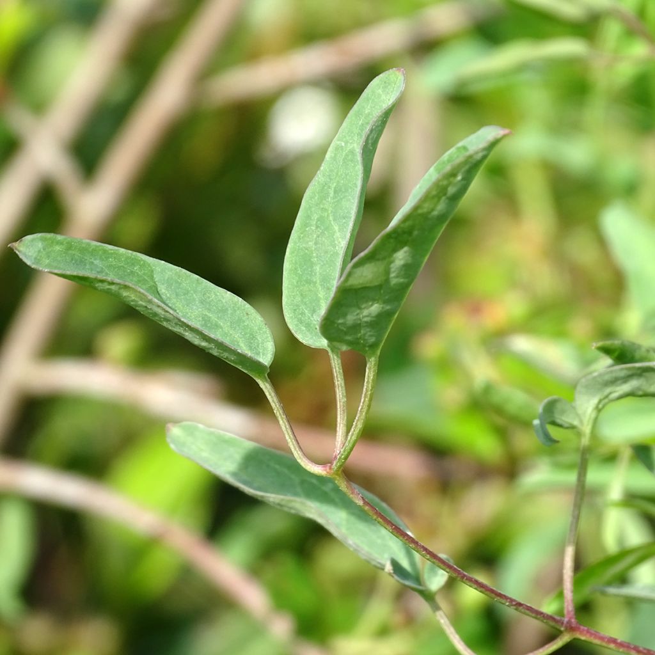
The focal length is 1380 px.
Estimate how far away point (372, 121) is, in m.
0.20
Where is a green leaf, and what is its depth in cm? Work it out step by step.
Pixel: (333, 210)
Edge pixels: (292, 330), (392, 69)
Size in the image = √((392 - 292)² + (330 - 69)²) = 280 px
Physical size ≈ 4.1 cm
Depth = focal length × physical size / size in the image = 1380 × 4.1 / 280 = 20.2 cm
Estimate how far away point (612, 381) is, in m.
0.20
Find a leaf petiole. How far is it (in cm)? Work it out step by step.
Pixel: (358, 416)
Edge pixels: (336, 474), (377, 356)
Size in the image = √((377 - 336)² + (474 - 356)²) = 125 px
Physical size ≈ 1.8 cm
Depth = focal length × physical size / size in the image = 1380 × 1.8 / 125 = 19.9 cm
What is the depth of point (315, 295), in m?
0.20
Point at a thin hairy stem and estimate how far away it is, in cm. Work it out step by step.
Pixel: (575, 529)
Edge pixels: (566, 618), (585, 430)
Size in the image = √((585 - 566)² + (618 - 430)²) = 189 px
Physical size ≈ 2.9 cm
Depth = focal length × physical size / size in the image = 1380 × 2.9 / 189 = 21.2 cm
